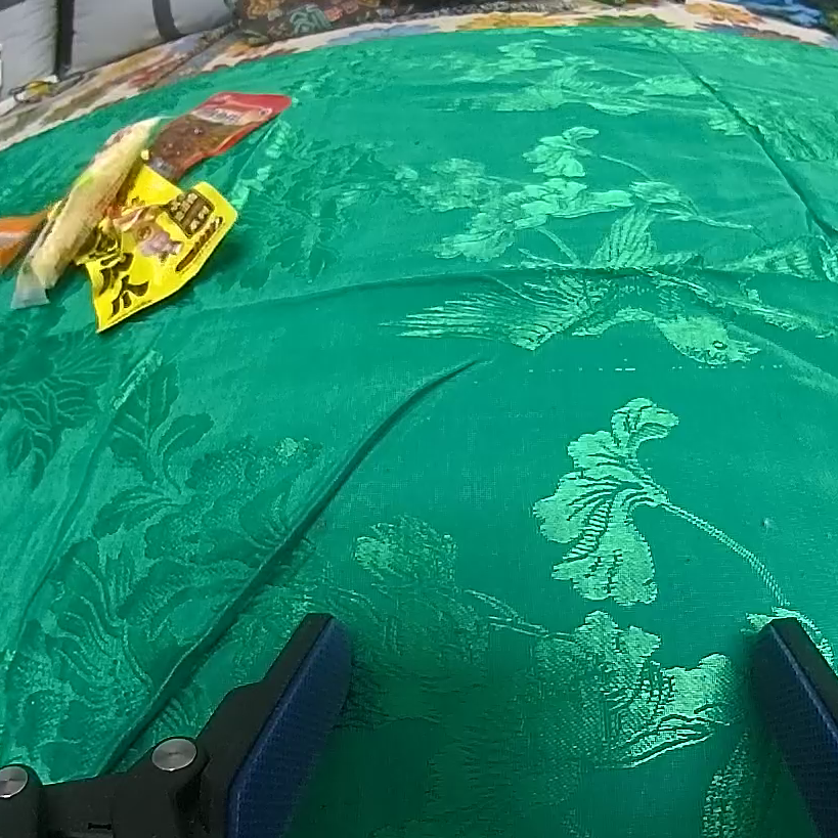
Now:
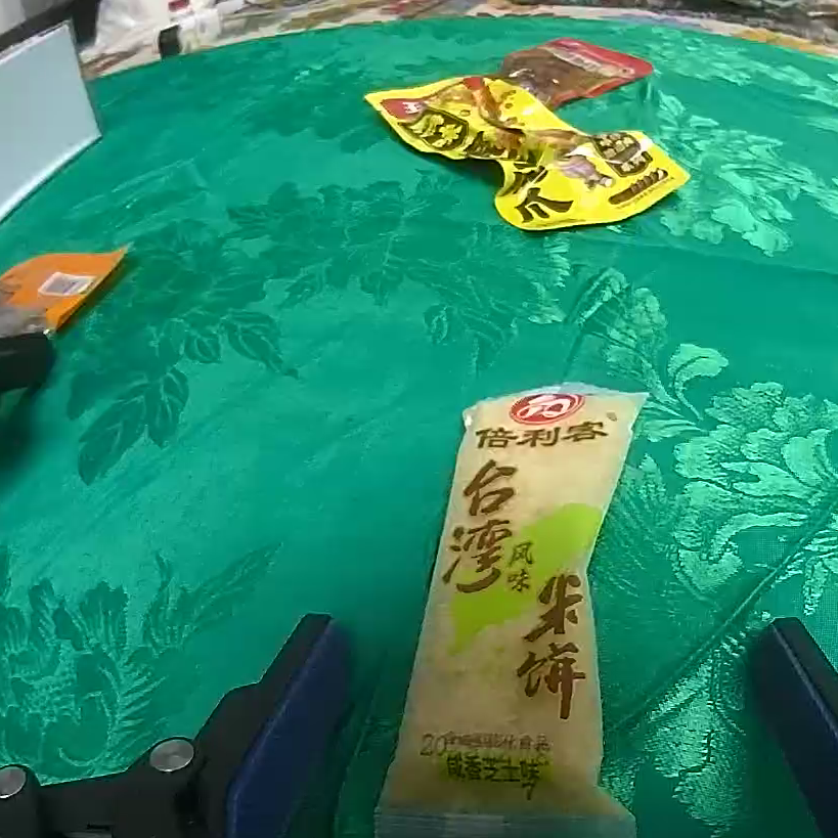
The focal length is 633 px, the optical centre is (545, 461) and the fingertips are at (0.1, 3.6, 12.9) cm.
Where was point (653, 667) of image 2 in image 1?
[102, 746]
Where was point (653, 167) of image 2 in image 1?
[213, 216]
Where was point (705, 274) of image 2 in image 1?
[236, 326]
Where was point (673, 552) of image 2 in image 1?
[125, 637]
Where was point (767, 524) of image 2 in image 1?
[208, 591]
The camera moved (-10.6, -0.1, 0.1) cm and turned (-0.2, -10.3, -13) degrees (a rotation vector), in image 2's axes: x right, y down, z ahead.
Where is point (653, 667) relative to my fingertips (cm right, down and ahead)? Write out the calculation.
In image 1: (102, 746)
Lens distortion: too large to triangulate
Depth ≈ 11.6 cm
Right of the camera ≈ 2.1 cm
Down from the camera ≈ 4.0 cm
Offset = (right, down, depth) - fingertips = (2.1, 4.0, 11.6) - (0.1, 3.6, 12.9) = (2.0, 0.4, -1.3) cm
Between the fingers? yes
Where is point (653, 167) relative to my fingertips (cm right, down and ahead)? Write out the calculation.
In image 1: (213, 216)
Lens distortion: too large to triangulate
Depth ≈ 21.8 cm
Right of the camera ≈ 4.1 cm
Down from the camera ≈ -11.1 cm
Offset = (right, down, depth) - fingertips = (4.1, -11.1, 21.8) - (0.1, 3.6, 12.9) = (4.0, -14.7, 8.9) cm
Between the fingers? no
